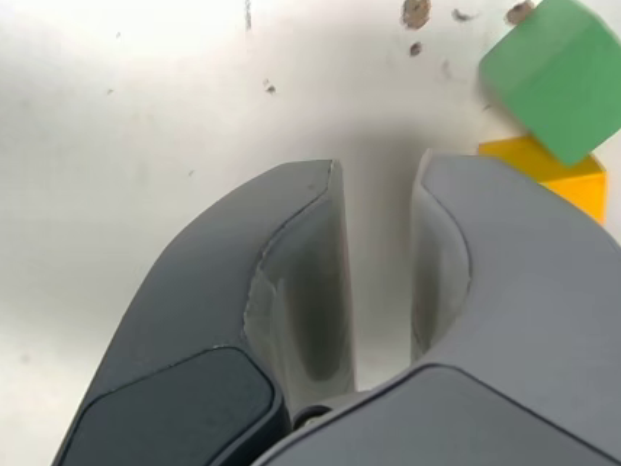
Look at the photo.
| the surface at (19, 250) distance to camera | 0.285 metres |
| the surface at (222, 186) distance to camera | 0.260 metres |
| the surface at (331, 44) distance to camera | 0.221 metres |
| the surface at (60, 37) distance to camera | 0.223 metres |
| the surface at (610, 180) distance to camera | 0.251 metres |
| the surface at (615, 202) distance to camera | 0.257 metres |
